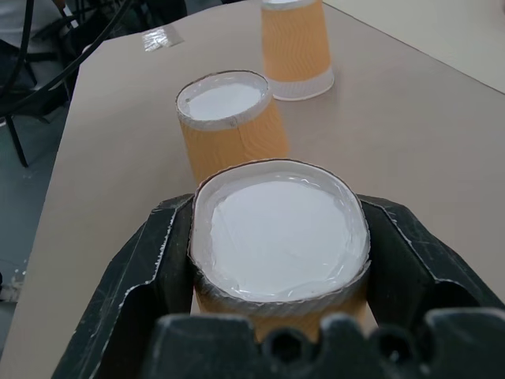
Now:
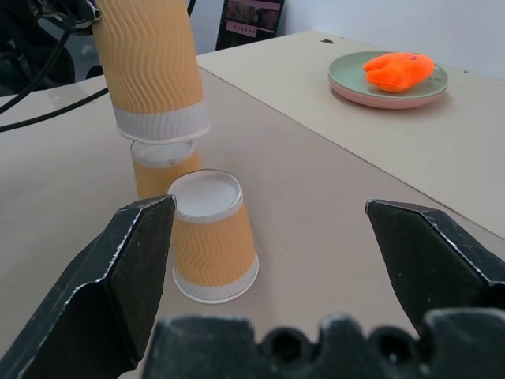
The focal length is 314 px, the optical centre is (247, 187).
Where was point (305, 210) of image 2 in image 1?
[437, 202]
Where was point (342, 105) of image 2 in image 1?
out of view
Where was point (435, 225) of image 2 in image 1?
on the gripper
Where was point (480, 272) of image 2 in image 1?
on the gripper
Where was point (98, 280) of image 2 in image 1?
on the gripper
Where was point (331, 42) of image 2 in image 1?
out of view
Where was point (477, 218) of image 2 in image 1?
out of view
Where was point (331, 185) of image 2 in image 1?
[490, 165]
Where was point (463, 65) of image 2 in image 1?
out of view
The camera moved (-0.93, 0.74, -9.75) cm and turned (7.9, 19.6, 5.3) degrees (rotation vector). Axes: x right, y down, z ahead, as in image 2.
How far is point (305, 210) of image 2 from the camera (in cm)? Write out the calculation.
Same point in image 1: (437, 202)
Lens distortion: small
With the camera's turn undone = (437, 202) rotated by (-7.9, -19.6, -5.3) degrees = (315, 230)
Parallax in y = 230 - 210 = 20 px
Pixels from centre = 230 - 187 = 43 px
Depth = (focal length * move down - pixels from centre * move ahead) / parallax = (314 * 0.74 - 43 * (-9.75)) / 20 = (232.36 - (-419.25)) / 20 = 651.61 / 20 = 32.6 cm
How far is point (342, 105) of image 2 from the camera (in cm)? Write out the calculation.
Same point in image 1: out of view, so can't triangulate
Estimated depth ≈ 51.7 cm
